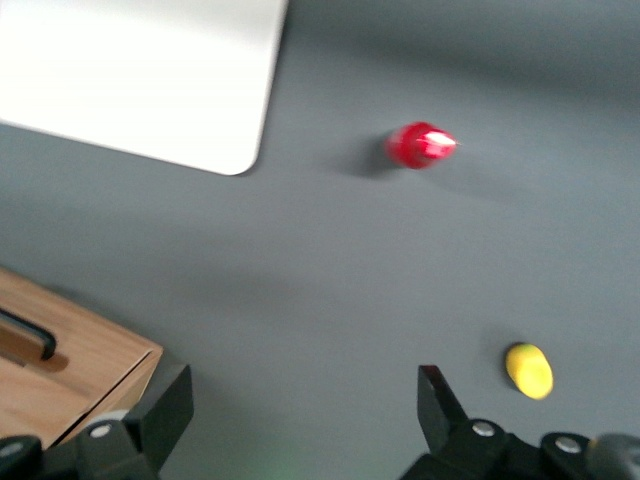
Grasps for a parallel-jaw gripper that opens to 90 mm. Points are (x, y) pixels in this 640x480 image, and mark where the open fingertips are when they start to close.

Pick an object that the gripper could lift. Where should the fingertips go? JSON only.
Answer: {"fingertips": [[515, 390], [540, 340]]}

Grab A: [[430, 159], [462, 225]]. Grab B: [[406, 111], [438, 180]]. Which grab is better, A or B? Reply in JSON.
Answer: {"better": "B", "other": "finger_hits_object"}

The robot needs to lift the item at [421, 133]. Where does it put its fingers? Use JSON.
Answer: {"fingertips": [[418, 113], [423, 175]]}

